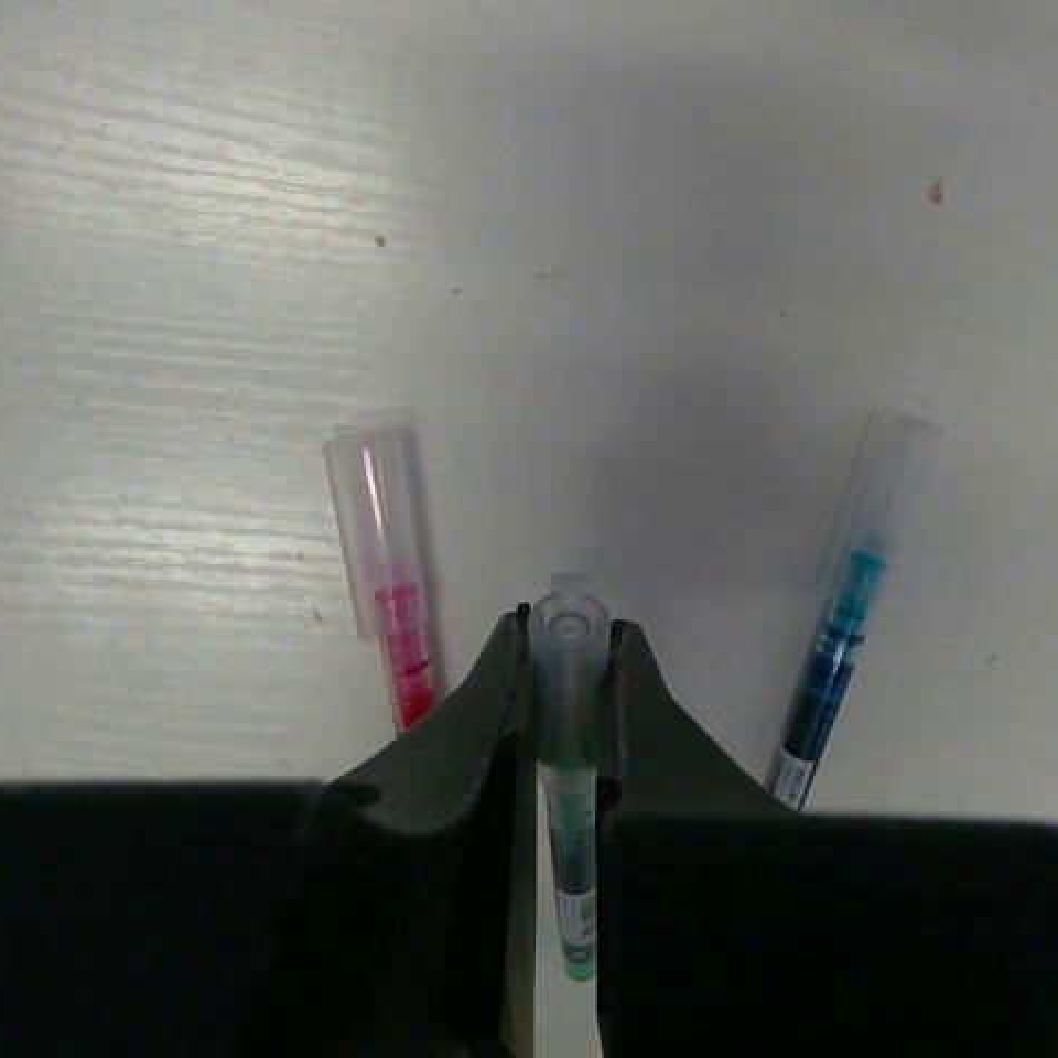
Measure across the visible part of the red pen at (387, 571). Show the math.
Physical size: about 1.5 cm
Endpoints: (346, 575), (419, 569)
Size in pixels = sqrt((419 - 346)^2 + (575 - 569)^2) = 73 px
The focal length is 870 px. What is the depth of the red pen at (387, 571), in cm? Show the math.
Depth = focal length * physical size / size in pixels = 870 * 1.5 / 73 = 17.9 cm
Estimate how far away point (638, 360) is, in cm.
16.9
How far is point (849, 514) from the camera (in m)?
0.189
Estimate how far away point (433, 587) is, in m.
0.180
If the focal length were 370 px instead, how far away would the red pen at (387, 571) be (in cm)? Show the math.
Depth = focal length * physical size / size in pixels = 370 * 1.5 / 73 = 7.6 cm
